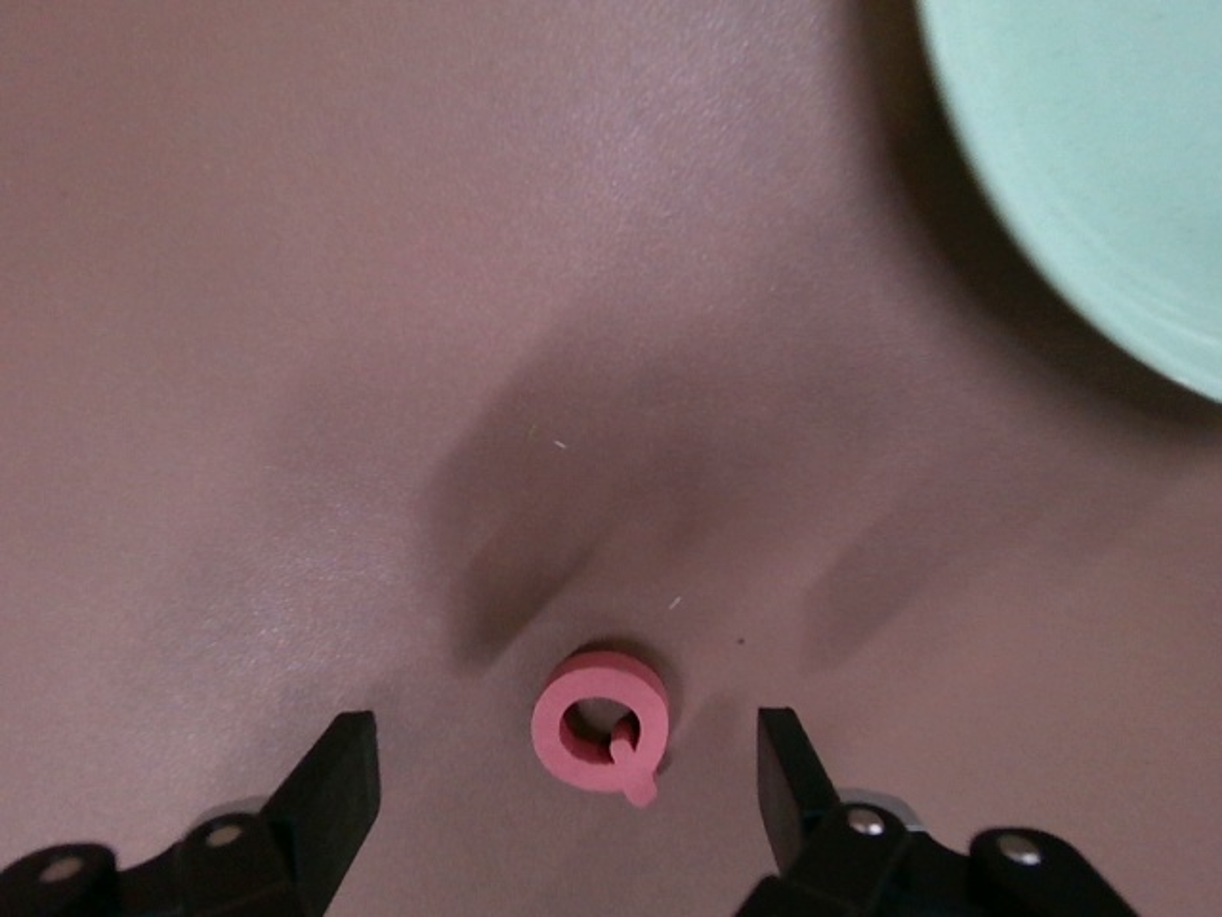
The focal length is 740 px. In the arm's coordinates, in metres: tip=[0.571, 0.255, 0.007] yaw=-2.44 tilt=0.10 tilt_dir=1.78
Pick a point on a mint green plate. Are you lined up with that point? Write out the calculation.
Mint green plate: at (1083, 104)
Where the gripper would land: (569, 716)
Error right in the picture ≈ 0.104 m
Error up in the picture ≈ 0.129 m
Picture right, in the arm's axes = (cos(yaw), sin(yaw)) = (cos(-2.44), sin(-2.44)) = (-0.764, -0.645)
Picture up, in the arm's axes = (-sin(yaw), cos(yaw)) = (0.645, -0.764)
Move = error right × picture right + error up × picture up = 0.104 × (-0.764, -0.645) + 0.129 × (0.645, -0.764) = (0.004, -0.166) m
Target = tip + move = (0.571, 0.255) + (0.004, -0.166) = (0.575, 0.089) m
Distance to move = √(0.004² + (-0.166)²) = 0.166 m
Lined up (within 0.02 m)? 0.166 ≥ 0.02, so no
